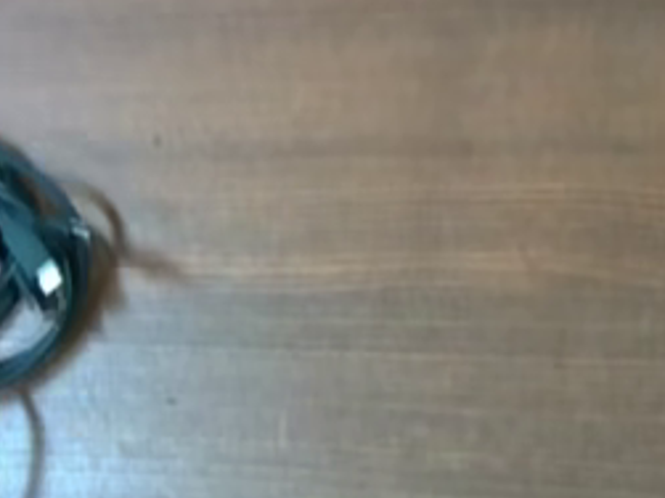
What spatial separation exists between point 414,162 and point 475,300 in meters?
0.056

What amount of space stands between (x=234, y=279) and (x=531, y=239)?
0.102 metres

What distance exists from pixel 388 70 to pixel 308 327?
0.100 metres

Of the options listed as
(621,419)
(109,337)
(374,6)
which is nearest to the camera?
(621,419)

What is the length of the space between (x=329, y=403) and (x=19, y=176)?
13.6 centimetres

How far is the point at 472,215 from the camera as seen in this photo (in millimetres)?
289

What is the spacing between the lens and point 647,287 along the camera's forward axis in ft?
0.869

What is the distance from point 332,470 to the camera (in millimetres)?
268

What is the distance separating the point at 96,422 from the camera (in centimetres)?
29.5

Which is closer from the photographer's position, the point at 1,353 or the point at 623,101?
the point at 623,101

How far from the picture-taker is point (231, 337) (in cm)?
29.4

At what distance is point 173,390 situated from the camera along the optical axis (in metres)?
0.292

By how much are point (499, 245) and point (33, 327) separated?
0.538 feet

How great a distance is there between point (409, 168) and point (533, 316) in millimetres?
70

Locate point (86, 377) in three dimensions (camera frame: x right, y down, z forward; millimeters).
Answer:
(-82, 44, 302)

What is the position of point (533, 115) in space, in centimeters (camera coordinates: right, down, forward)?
(7.1, -4.7, 29.8)

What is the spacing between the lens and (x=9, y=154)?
1.051 ft

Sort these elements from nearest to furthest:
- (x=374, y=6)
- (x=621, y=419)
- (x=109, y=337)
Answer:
(x=621, y=419), (x=109, y=337), (x=374, y=6)

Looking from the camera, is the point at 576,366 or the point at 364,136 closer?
the point at 576,366

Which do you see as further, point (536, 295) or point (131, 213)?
point (131, 213)

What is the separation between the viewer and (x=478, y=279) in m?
0.280

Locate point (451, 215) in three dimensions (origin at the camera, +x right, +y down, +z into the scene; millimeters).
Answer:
(41, -11, 291)

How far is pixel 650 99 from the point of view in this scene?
290mm
